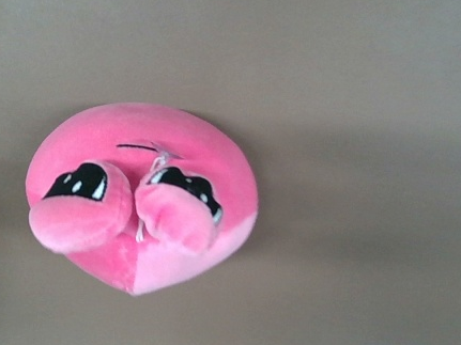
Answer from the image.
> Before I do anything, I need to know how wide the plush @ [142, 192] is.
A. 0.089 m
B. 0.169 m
B.
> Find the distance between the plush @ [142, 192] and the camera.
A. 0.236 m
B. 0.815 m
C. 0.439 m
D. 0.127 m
A.
